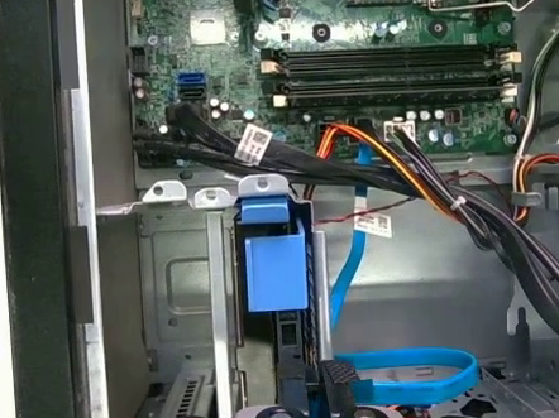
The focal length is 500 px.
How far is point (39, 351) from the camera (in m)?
0.16
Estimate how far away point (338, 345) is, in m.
0.34
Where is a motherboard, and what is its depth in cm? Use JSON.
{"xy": [282, 17], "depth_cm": 31.5}
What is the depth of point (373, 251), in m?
0.34
